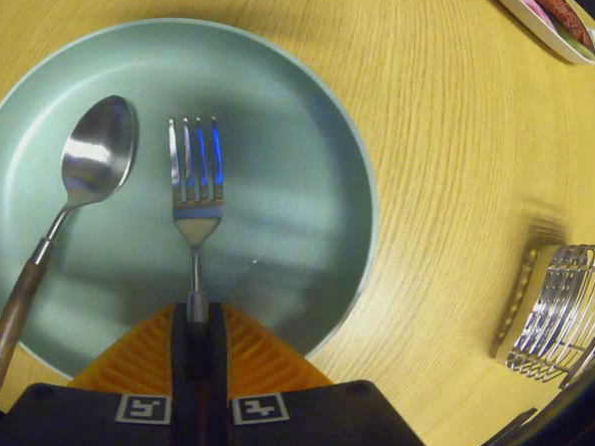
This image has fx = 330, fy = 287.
Depth reading at the plate at [314, 139]? Roughly is fine. 15 centimetres
Depth comparison between the spot at [440, 325] and the spot at [354, 297]: which is farther? the spot at [440, 325]
does the spot at [351, 366] sit closer to the lens than the fork at [196, 184] does
(Y/N) N
The spot at [111, 39] is how far from the camera? Roughly is fine. 12 centimetres
In this picture, how far from the camera is the spot at [204, 138]? Roughly is fine. 15 centimetres
Where along the depth axis is the spot at [183, 249], counting from the camera? Roughly is fine. 15 centimetres
What's the range from the camera to the spot at [343, 232]? Roughly is fine. 15 centimetres
